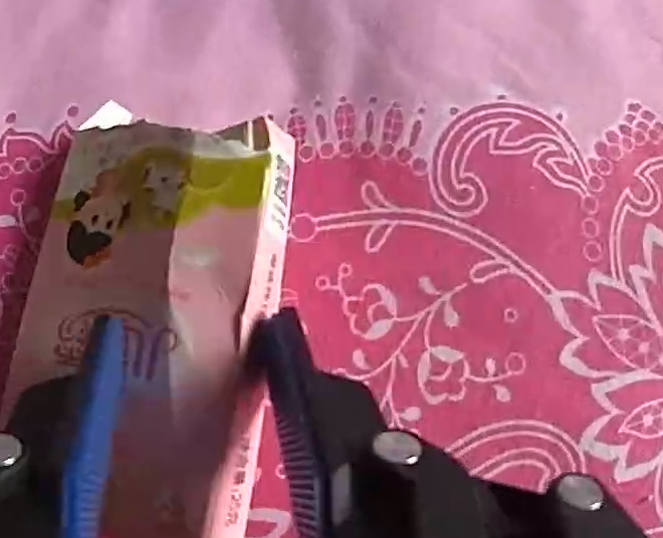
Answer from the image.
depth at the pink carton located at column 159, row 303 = 120 millimeters.
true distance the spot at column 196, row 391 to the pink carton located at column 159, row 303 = 19 millimeters.
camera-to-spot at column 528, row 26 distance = 176 millimeters.
